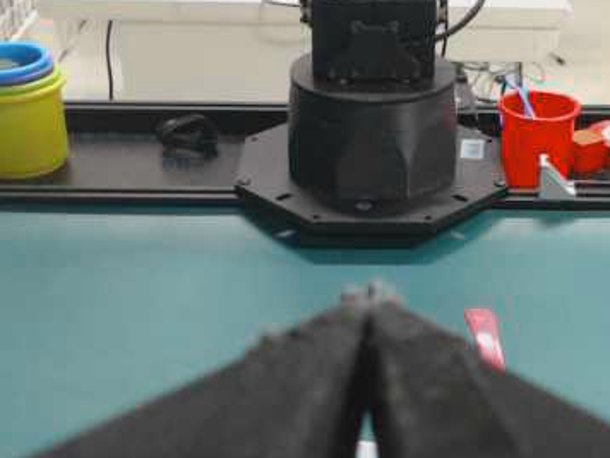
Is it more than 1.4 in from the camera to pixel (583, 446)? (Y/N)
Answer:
Y
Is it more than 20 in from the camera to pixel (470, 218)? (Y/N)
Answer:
Y
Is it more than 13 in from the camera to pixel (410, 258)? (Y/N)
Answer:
Y
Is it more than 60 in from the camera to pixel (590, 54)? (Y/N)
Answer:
Y
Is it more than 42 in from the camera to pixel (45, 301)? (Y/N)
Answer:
N
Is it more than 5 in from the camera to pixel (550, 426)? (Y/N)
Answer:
N
